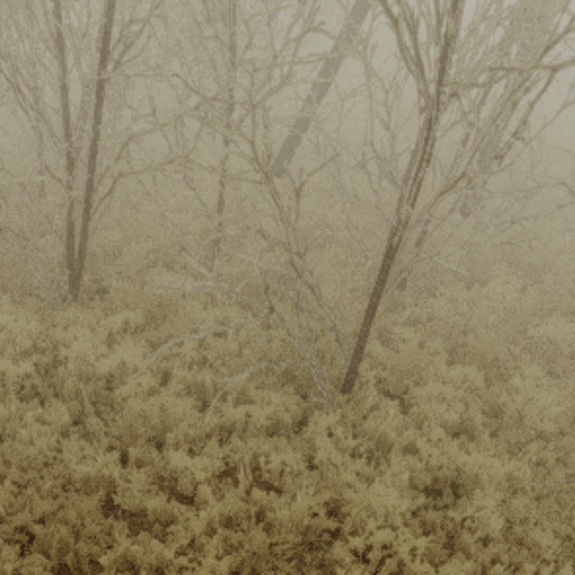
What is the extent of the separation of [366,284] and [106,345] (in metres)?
3.89

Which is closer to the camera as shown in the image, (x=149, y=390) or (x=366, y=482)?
(x=366, y=482)

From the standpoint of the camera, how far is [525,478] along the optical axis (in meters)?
6.12

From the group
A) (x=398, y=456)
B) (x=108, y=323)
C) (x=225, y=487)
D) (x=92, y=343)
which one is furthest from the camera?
(x=108, y=323)

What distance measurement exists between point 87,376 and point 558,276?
759 cm

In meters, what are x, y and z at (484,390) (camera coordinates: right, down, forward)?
(2.35, 1.28, 7.66)

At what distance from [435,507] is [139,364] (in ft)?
11.1

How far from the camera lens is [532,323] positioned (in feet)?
28.8

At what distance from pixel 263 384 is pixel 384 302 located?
8.38ft

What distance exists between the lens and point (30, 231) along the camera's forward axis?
21.1ft

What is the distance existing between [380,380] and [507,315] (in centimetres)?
236

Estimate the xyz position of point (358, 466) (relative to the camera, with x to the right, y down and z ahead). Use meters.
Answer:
(0.68, 1.72, 5.83)

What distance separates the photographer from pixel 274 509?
213 inches

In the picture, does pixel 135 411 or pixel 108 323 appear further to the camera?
pixel 108 323

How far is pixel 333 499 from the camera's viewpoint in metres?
5.68

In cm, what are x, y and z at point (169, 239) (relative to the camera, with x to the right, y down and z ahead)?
(-170, -62, 909)

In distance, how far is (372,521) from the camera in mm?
4939

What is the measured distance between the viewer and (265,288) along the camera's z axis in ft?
16.4

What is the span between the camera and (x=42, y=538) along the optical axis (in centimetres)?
459

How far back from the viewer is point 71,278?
7864 millimetres

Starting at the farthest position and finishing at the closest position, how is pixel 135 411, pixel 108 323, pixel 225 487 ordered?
1. pixel 108 323
2. pixel 135 411
3. pixel 225 487

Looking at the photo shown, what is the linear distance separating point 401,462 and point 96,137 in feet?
14.2

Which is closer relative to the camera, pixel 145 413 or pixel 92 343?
pixel 145 413
